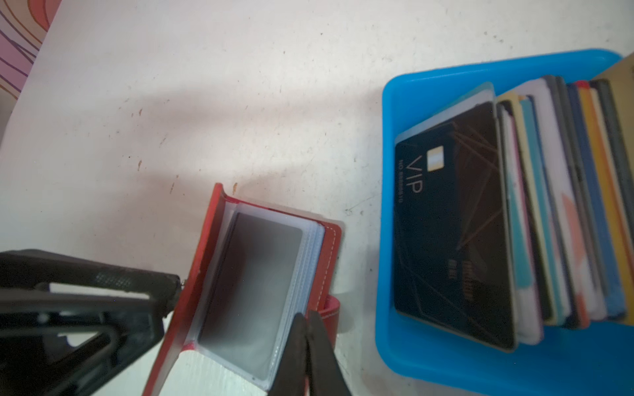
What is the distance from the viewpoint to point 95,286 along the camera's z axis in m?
0.11

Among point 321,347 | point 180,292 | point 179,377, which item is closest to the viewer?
point 321,347

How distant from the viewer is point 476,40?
0.15m

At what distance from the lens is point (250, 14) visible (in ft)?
0.76

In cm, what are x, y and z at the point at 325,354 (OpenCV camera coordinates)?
(0.6, 4.6, 6.8)

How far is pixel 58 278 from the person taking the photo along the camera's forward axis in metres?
0.10

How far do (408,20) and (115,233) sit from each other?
0.31 m

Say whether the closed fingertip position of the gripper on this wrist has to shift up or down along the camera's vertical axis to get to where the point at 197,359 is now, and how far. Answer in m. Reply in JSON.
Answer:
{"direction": "down", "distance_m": 0.059}

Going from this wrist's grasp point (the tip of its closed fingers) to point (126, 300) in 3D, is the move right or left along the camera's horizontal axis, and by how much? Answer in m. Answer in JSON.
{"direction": "left", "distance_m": 0.065}

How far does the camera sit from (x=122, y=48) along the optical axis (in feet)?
0.97

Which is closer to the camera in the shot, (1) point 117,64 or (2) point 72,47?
(1) point 117,64

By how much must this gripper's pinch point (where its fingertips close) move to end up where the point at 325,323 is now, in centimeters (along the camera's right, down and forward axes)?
(1.2, 1.0, 1.9)

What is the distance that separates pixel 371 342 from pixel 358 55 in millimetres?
192

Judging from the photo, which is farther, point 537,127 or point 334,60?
point 334,60

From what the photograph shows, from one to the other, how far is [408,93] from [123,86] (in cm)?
32.6

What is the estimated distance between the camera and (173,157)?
0.21 metres

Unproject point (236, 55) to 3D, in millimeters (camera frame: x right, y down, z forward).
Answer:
(-68, -132, 222)

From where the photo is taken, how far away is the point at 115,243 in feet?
0.69

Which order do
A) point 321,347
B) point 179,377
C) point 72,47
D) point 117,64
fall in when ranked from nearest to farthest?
1. point 321,347
2. point 179,377
3. point 117,64
4. point 72,47

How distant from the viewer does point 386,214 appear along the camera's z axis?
0.10 metres

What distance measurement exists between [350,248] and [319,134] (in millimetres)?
83

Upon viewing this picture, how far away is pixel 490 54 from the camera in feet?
0.48

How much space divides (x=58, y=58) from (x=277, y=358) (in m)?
0.53

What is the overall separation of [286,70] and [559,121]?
177mm

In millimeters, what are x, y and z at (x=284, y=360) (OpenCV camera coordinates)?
(-6, 46, 67)

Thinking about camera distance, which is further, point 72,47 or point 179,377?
point 72,47

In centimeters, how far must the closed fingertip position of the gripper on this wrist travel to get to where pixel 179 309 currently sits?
6.0
